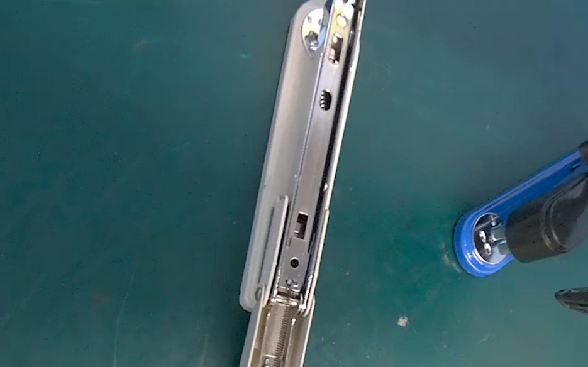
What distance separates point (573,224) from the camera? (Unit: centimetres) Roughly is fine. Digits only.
18
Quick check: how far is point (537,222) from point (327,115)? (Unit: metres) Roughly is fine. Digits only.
0.11
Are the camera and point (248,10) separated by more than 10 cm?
Yep.
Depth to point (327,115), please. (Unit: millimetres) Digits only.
203
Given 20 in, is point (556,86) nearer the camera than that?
Yep.
